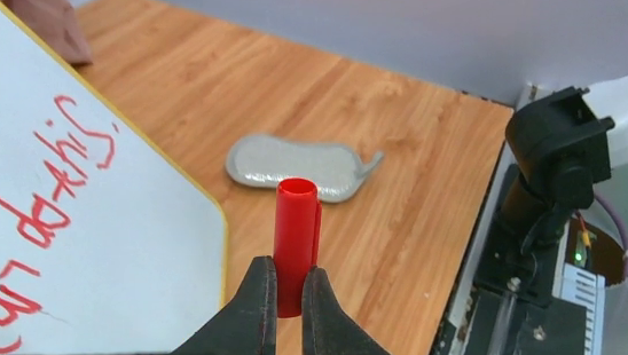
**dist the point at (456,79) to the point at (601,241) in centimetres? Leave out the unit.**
36.4

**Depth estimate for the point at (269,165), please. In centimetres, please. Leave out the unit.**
55.1

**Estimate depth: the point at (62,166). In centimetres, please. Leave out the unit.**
31.5

